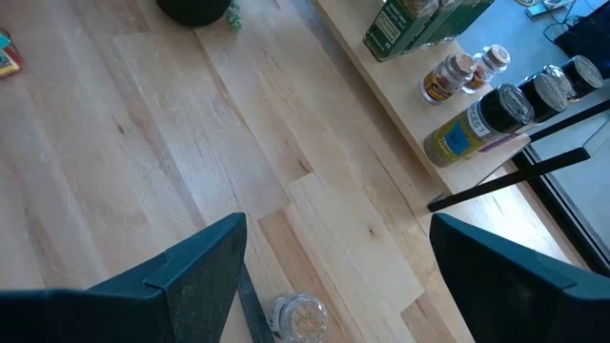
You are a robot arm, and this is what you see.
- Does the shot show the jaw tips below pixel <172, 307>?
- No.
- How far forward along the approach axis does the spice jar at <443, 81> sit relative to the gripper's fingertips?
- 291 mm.
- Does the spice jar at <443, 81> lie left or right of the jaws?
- Right.
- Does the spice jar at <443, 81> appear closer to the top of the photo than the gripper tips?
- Yes.
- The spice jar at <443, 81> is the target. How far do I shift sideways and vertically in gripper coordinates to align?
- Right 150 mm, up 28 mm.
